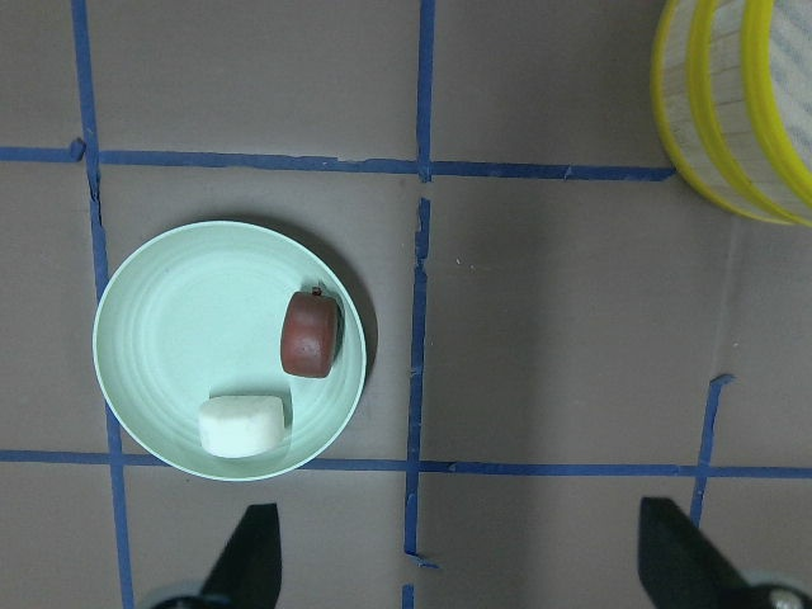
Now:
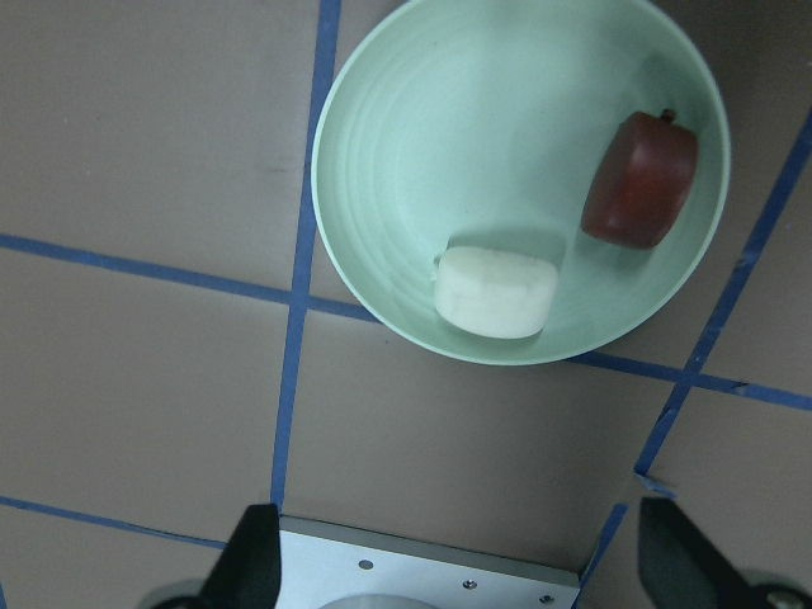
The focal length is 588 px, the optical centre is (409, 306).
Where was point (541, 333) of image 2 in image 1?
[286, 449]
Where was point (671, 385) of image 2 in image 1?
[403, 473]
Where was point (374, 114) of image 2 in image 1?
[137, 320]
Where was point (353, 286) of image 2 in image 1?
[142, 441]
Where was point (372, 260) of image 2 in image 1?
[156, 418]
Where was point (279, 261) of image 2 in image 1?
[96, 431]
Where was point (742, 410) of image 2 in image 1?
[463, 483]
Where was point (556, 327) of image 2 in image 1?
[296, 443]
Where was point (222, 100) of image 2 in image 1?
[40, 328]
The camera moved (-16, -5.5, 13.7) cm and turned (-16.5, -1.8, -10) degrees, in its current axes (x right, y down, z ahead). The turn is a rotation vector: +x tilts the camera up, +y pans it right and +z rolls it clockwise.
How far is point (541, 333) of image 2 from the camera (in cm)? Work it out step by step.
In image 1: (286, 449)
Lens distortion: small
Without the rotation = (286, 449) rotated by (16.5, 1.8, 10) degrees = (300, 256)
Shift in x = 300 - 541 = -241 px
Pixels from centre = 300 - 409 = -109 px
Depth = (focal length · move right - pixels from centre · move ahead) / shift = (588 · (-16) - (-109) · 13.7) / (-241) = (-9408 - (-1493.3)) / (-241) = -7914.7 / (-241) = 32.8 cm
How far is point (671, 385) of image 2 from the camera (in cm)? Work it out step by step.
In image 1: (403, 473)
Lens distortion: small
Without the rotation = (403, 473) rotated by (16.5, 1.8, 10) degrees = (408, 298)
Shift in x = 408 - 671 = -263 px
Pixels from centre = 408 - 409 = -1 px
Depth = (focal length · move right - pixels from centre · move ahead) / shift = (588 · (-16) - (-1) · 13.7) / (-263) = (-9408 - (-13.7)) / (-263) = -9394.3 / (-263) = 35.7 cm
